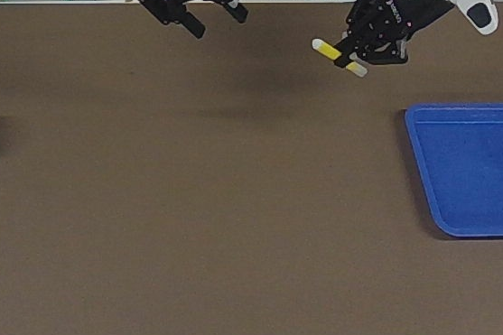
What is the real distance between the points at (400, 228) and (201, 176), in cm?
35.0
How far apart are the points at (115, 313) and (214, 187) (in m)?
0.267
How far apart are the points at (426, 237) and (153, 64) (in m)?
0.603
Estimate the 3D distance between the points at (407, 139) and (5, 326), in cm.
75.2
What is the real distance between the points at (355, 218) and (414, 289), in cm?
14.2
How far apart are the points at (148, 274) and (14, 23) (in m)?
0.634
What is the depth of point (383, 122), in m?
1.059
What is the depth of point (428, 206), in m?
0.947
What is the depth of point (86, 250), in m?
0.907
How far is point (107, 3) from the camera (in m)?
1.236
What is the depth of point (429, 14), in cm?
71.7
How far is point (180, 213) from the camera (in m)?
0.947
